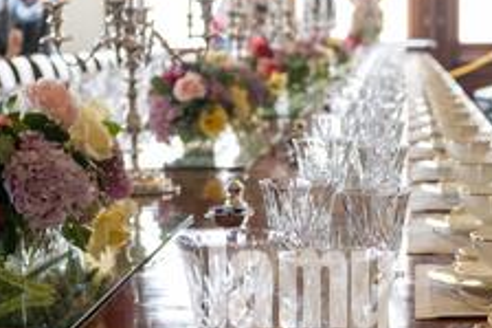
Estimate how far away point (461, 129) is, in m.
5.12
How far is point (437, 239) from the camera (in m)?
2.81
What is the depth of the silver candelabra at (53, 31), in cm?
412.1
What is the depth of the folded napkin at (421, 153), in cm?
439.1
